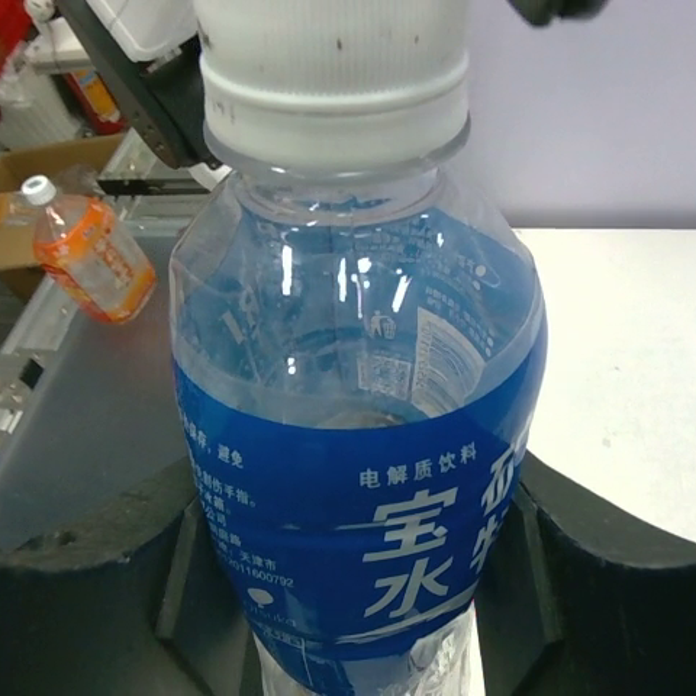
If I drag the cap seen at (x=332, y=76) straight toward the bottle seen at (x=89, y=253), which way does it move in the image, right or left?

left

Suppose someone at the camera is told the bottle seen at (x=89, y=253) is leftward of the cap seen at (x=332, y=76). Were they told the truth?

yes

